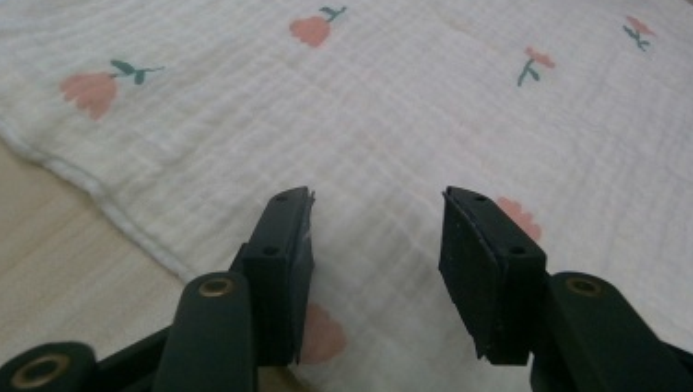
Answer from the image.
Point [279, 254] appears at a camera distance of 7.1cm.
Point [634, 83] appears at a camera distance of 18.8cm.
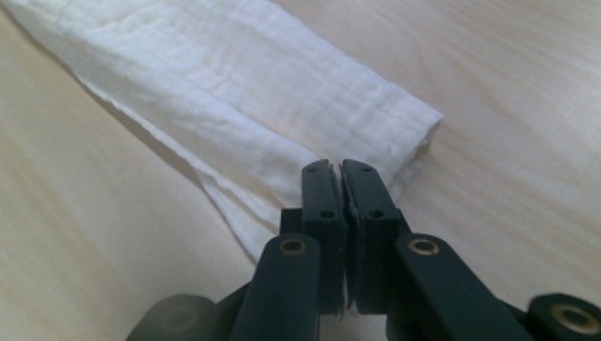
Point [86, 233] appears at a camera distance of 11.6cm.
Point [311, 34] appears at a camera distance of 13.9cm.
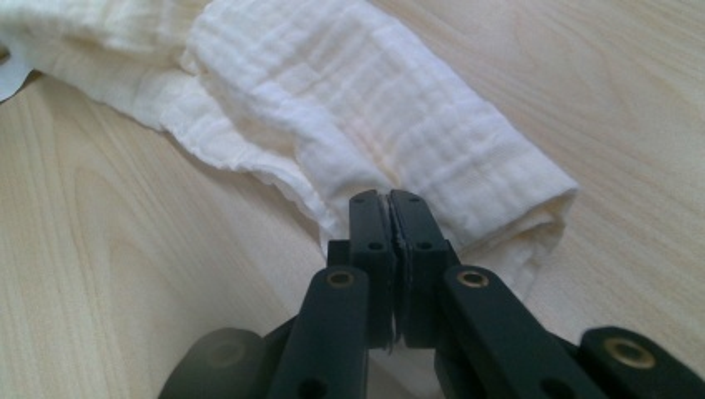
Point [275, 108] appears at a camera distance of 11.8cm.
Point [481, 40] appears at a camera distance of 14.9cm.
